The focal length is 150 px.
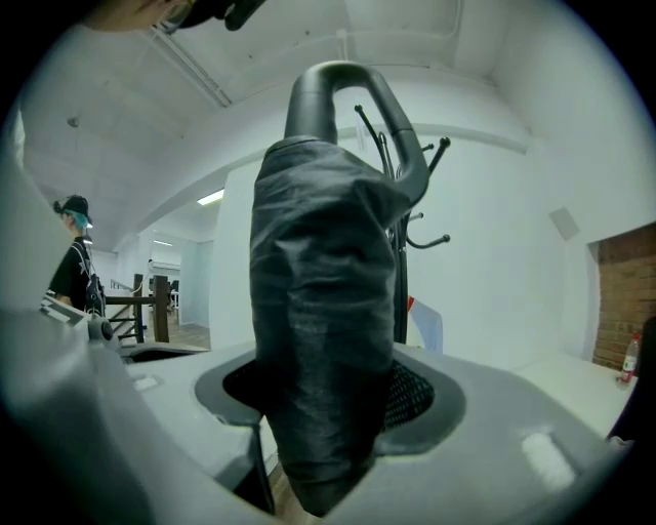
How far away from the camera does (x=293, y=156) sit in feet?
0.20

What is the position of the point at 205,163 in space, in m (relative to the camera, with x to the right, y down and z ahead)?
(-1.244, -0.984, 1.150)

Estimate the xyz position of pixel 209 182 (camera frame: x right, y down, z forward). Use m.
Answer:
(-1.161, -0.772, 1.181)

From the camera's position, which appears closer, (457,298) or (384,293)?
(384,293)

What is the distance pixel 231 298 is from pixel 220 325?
0.21 m

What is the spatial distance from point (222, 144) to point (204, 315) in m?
4.09

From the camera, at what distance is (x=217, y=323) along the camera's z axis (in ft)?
2.82

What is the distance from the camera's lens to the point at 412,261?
654 millimetres

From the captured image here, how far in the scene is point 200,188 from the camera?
124.7 cm

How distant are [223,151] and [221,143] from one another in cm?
20.1

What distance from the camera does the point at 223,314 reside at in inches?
33.61

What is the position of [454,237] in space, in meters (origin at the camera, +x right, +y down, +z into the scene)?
(0.593, -0.116, 0.616)

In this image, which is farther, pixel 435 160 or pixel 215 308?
pixel 215 308

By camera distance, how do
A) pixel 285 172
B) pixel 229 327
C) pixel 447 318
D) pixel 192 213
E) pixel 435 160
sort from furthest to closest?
pixel 192 213 → pixel 229 327 → pixel 447 318 → pixel 435 160 → pixel 285 172

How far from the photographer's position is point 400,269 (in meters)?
0.35

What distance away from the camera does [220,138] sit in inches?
46.01

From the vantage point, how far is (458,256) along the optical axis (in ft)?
1.97

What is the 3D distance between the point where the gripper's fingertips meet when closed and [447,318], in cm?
74.5

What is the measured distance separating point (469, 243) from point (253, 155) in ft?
4.87

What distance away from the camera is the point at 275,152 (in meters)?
0.07

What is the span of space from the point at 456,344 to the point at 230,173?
6.135 ft

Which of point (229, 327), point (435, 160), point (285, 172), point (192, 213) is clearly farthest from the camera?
point (192, 213)

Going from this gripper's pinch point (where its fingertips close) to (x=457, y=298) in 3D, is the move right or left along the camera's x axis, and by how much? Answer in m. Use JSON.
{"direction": "right", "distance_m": 0.590}

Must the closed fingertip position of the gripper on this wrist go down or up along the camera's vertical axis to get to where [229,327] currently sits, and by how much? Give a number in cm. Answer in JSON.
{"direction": "down", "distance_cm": 36.0}

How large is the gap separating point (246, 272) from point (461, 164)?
1406 millimetres

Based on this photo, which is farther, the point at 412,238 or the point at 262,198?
the point at 412,238

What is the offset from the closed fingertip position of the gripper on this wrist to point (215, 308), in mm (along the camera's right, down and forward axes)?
(-754, 258, 772)
